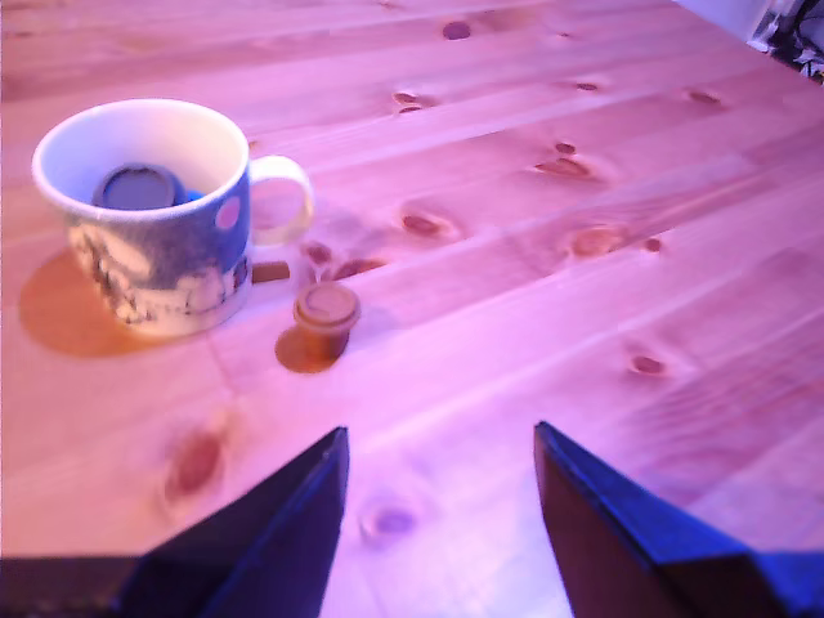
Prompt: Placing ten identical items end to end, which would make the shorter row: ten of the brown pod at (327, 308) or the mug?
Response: the brown pod

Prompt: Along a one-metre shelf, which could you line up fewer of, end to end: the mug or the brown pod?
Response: the mug

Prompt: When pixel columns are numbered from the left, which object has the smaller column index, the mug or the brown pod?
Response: the mug

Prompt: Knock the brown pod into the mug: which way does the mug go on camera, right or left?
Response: left

